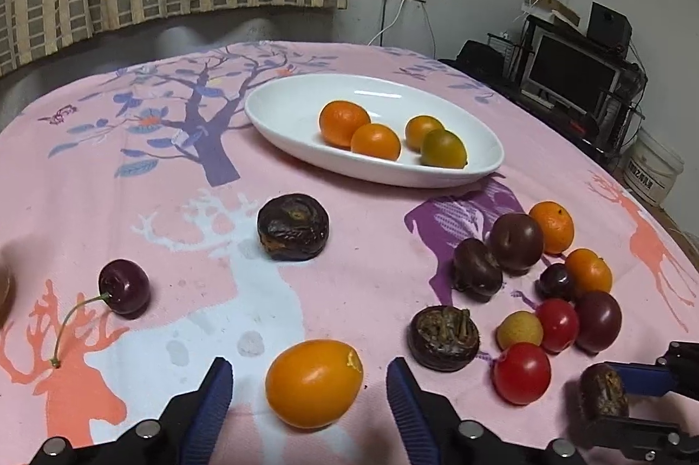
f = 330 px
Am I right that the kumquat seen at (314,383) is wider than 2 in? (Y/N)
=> N.
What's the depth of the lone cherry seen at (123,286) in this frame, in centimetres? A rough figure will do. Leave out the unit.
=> 15
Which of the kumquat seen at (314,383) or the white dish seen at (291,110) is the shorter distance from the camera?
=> kumquat
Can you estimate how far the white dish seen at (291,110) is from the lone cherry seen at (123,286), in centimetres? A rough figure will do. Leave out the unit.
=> 27
